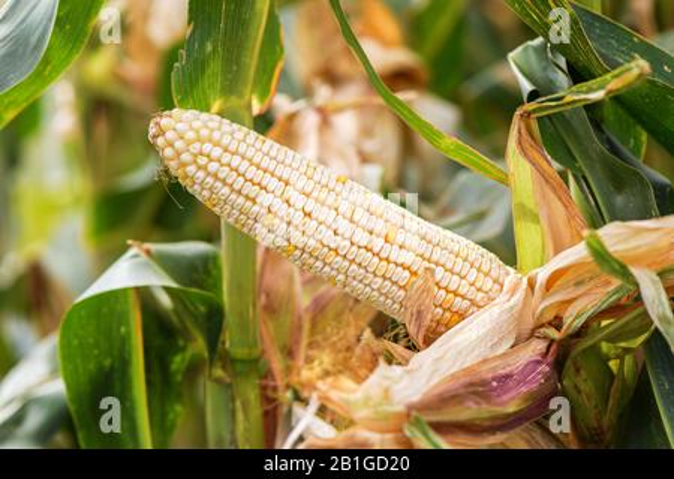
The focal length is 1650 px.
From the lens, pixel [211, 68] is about 80 cm away.
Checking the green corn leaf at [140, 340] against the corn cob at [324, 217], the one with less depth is the corn cob.
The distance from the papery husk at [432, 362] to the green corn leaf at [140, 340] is 25 cm.
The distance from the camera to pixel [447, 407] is 74 cm.
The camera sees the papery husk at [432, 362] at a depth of 74 cm.
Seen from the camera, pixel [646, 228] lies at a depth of 74 cm.
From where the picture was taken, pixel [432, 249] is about 77 cm away.
